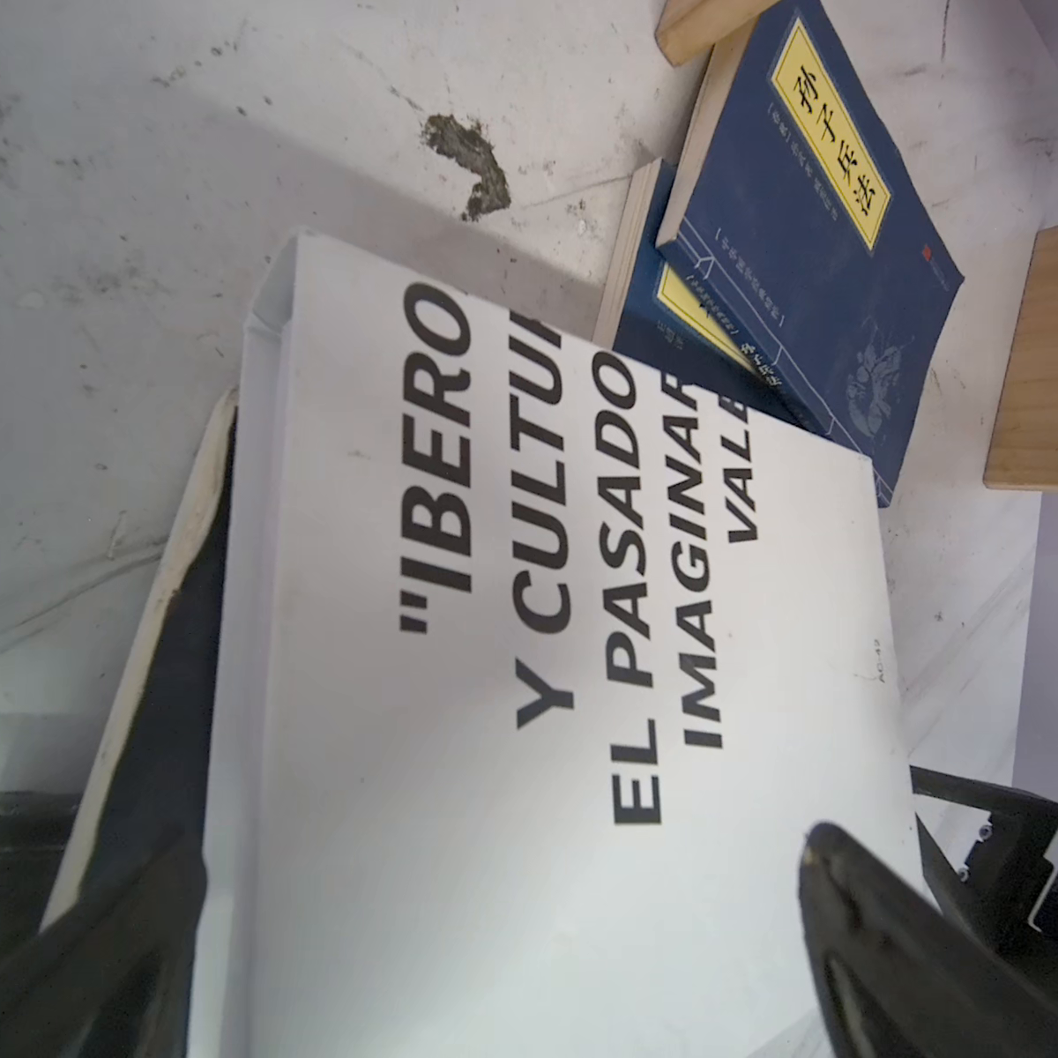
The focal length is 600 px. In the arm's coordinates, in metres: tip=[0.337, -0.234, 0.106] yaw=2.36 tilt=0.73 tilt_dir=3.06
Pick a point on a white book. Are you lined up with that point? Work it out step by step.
White book: pixel (561, 677)
Where the gripper would land if it went straight down: (460, 829)
Error right in the picture ≈ 0.027 m
Error up in the picture ≈ 0.020 m
Picture right, in the arm's axes = (cos(yaw), sin(yaw)) = (cos(2.36), sin(2.36)) = (-0.710, 0.704)
Picture up, in the arm's axes = (-sin(yaw), cos(yaw)) = (-0.704, -0.710)
Move = error right × picture right + error up × picture up = 0.027 × (-0.710, 0.704) + 0.020 × (-0.704, -0.710) = (-0.033, 0.005) m
New position = tip + move = (0.337, -0.234) + (-0.033, 0.005) = (0.304, -0.229) m
Length of the move = √((-0.033)² + 0.005²) = 0.033 m
Lined up (within 0.02 m)? 0.033 ≥ 0.02, so no
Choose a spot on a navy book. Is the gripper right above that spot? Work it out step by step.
Navy book: pixel (796, 229)
Where the gripper would land if it went straight down: (460, 829)
Error right in the picture ≈ 0.181 m
Error up in the picture ≈ 0.157 m
Picture right, in the arm's axes = (cos(yaw), sin(yaw)) = (cos(2.36), sin(2.36)) = (-0.710, 0.704)
Picture up, in the arm's axes = (-sin(yaw), cos(yaw)) = (-0.704, -0.710)
Move = error right × picture right + error up × picture up = 0.181 × (-0.710, 0.704) + 0.157 × (-0.704, -0.710) = (-0.239, 0.016) m
New position = tip + move = (0.337, -0.234) + (-0.239, 0.016) = (0.098, -0.218) m
Length of the move = √((-0.239)² + 0.016²) = 0.240 m
Lined up (within 0.02 m)? 0.240 ≥ 0.02, so no
